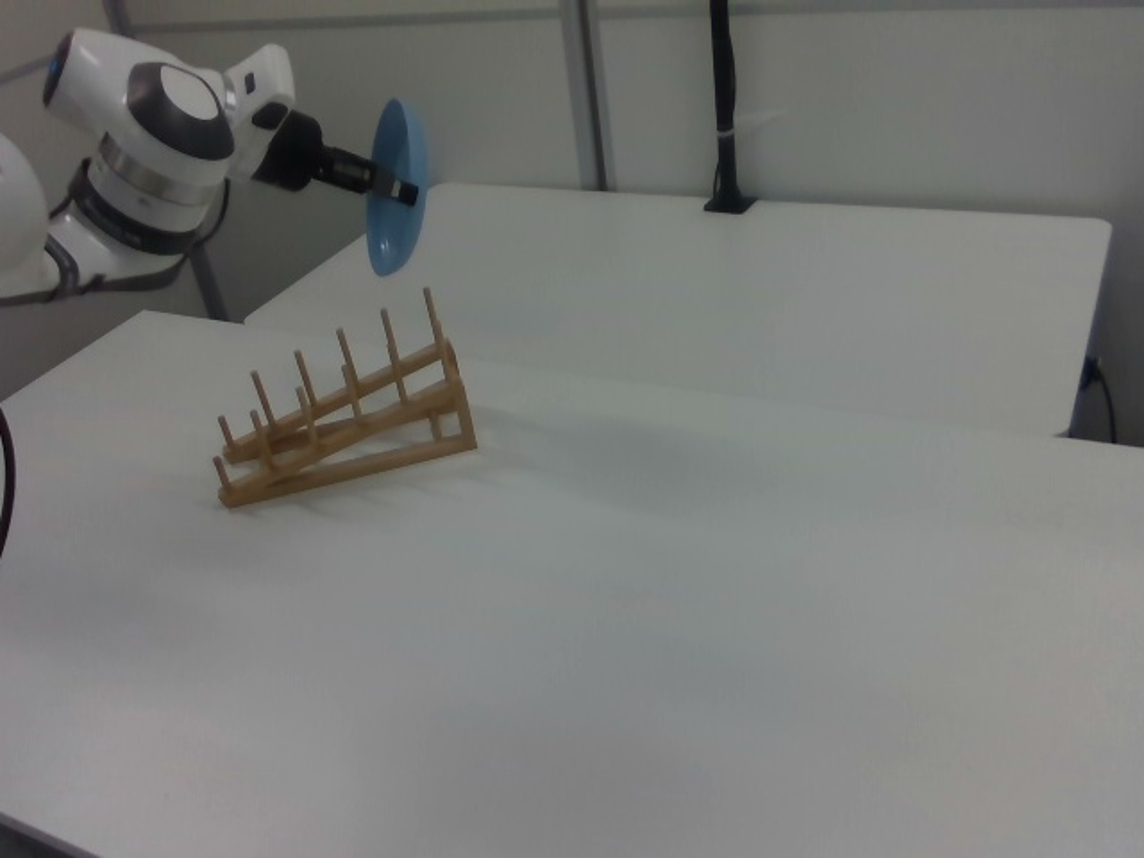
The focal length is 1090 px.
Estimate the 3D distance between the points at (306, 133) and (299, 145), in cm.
1.5
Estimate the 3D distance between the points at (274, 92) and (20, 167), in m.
0.303
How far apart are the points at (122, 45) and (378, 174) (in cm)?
25.2
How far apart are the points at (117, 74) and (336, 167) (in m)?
0.220
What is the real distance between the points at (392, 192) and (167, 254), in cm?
26.8
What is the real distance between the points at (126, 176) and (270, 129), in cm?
15.4
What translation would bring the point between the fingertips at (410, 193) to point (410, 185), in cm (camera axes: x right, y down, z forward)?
0.2, -0.6, -1.3
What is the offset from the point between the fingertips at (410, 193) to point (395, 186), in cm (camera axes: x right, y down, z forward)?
-1.0, -0.1, -2.9
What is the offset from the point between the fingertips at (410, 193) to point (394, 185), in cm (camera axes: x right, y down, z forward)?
-1.2, -0.3, -2.8
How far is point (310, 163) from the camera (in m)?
1.027
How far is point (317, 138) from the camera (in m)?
1.028
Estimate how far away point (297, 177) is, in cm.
103.1
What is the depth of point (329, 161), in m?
1.038
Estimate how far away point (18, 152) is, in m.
0.693
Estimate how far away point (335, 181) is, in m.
1.067
